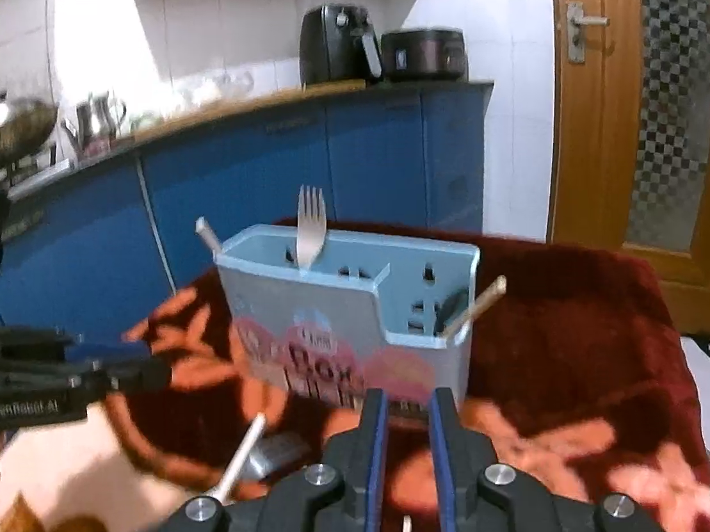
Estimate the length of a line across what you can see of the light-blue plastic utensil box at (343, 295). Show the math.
True span ≈ 12.9 cm
Edges: (332, 402), (350, 232)
Apparent span = sqrt((350 - 332)^2 + (402 - 232)^2) = 171 px
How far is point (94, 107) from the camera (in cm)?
70.8
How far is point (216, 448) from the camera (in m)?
0.253
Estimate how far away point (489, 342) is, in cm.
34.0
